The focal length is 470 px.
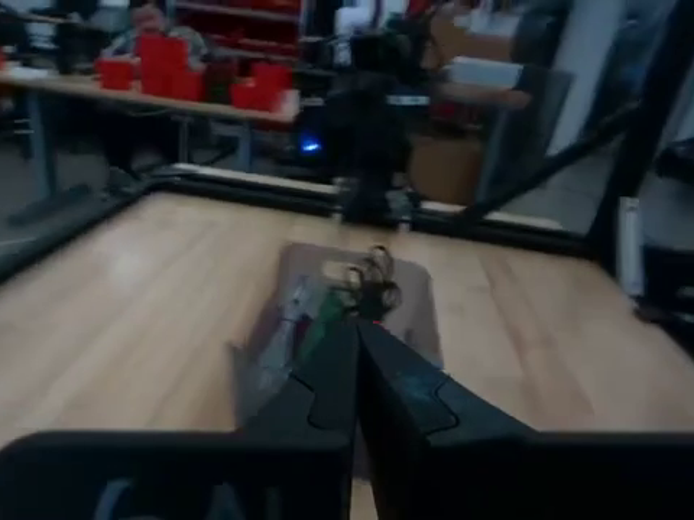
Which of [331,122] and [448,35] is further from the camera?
[448,35]

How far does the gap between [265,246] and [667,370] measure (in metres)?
0.48

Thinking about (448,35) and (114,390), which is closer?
(114,390)

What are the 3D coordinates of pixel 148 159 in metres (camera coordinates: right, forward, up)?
(-1.482, 3.397, 0.747)

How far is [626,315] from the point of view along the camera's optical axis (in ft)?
1.99

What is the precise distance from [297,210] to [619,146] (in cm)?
50.2

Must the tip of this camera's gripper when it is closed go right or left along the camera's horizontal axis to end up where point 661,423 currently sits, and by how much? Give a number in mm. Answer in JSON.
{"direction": "right", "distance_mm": 271}

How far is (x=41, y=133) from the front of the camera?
268.9 centimetres

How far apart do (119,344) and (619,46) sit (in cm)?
476.7

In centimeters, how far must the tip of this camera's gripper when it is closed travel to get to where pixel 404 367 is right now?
3.1

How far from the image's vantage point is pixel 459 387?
0.07m

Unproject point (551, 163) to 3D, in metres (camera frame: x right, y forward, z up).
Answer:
(0.306, 0.724, 0.145)

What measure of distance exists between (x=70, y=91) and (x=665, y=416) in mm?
2621

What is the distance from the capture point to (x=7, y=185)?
3.05m

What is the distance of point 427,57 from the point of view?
2.015 feet

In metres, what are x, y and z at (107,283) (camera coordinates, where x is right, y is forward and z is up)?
(-0.260, 0.490, -0.026)

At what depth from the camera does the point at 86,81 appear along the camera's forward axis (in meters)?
2.35

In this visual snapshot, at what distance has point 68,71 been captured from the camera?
100.96 inches

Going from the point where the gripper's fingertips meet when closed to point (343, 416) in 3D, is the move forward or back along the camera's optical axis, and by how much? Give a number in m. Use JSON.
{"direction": "back", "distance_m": 0.047}

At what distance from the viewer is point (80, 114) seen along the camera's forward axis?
340.8 cm

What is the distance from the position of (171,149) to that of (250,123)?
101.1 cm

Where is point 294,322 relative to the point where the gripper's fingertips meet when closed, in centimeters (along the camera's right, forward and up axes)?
(-4.8, 28.2, -3.3)

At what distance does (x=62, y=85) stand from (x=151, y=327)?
235.8 cm

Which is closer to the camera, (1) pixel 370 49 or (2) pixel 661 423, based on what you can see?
(2) pixel 661 423

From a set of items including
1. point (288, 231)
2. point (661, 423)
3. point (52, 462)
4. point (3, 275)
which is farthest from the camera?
point (288, 231)

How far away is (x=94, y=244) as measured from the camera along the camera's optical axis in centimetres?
56.6

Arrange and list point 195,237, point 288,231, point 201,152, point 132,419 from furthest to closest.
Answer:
point 201,152
point 288,231
point 195,237
point 132,419
